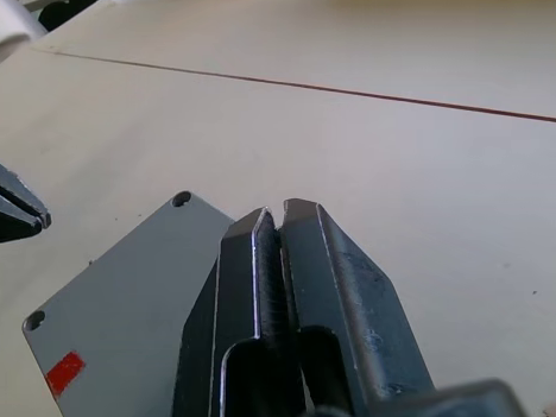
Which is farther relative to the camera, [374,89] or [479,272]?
[374,89]

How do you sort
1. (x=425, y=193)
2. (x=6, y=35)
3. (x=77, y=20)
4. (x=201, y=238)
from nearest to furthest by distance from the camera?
1. (x=201, y=238)
2. (x=425, y=193)
3. (x=77, y=20)
4. (x=6, y=35)

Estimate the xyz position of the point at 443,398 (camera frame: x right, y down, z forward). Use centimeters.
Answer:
(1.7, 2.0, 5.0)

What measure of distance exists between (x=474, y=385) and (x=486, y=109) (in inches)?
8.18

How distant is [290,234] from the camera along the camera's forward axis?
0.259 ft

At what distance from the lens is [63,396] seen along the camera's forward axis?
0.11m

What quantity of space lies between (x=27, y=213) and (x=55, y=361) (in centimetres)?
6.9

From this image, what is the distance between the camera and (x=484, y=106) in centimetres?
23.4

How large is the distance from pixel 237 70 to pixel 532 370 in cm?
24.8

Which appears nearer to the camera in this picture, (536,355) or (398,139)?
(536,355)

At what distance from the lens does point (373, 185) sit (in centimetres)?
20.7

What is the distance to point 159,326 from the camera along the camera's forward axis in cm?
11.9

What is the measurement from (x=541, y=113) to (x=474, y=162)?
0.05 m

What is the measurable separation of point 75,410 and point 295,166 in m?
0.15

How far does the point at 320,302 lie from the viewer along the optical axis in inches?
2.57

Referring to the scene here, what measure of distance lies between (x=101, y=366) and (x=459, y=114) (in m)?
0.20

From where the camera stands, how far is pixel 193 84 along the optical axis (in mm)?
316

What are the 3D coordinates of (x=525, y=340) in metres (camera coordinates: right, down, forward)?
(0.076, 0.040, 0.146)

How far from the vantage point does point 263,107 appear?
0.890ft

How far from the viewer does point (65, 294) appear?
0.14 metres

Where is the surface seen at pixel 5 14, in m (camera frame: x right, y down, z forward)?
(-0.487, -0.346, 0.787)

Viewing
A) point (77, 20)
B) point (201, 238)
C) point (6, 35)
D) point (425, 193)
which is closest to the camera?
point (201, 238)

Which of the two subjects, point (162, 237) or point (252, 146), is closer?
point (162, 237)
